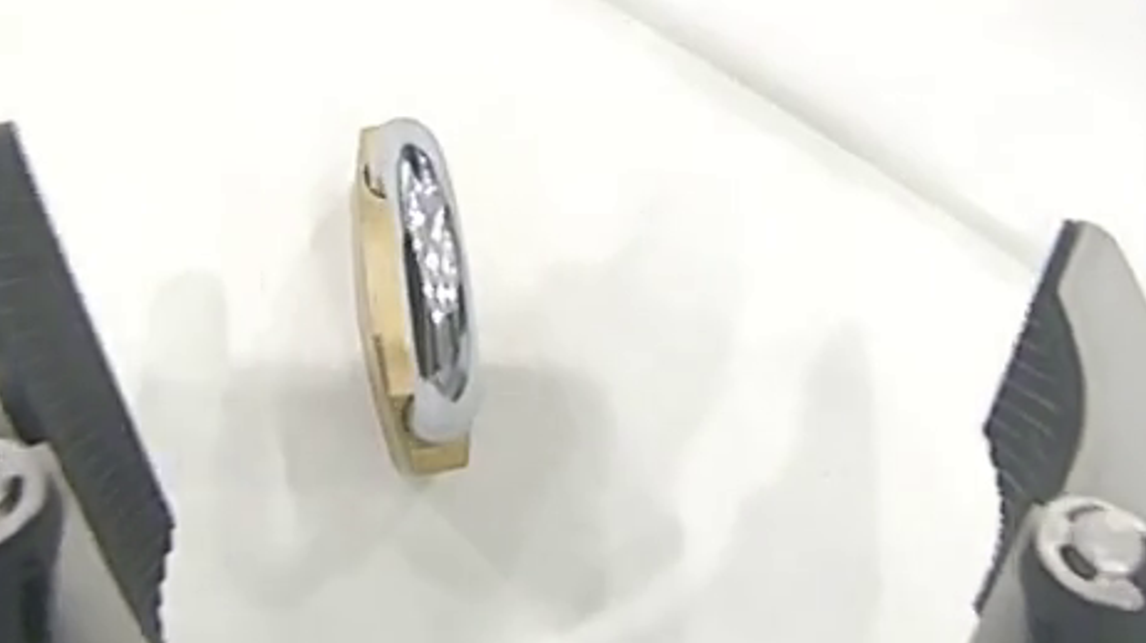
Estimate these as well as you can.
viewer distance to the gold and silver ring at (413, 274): 17 centimeters.
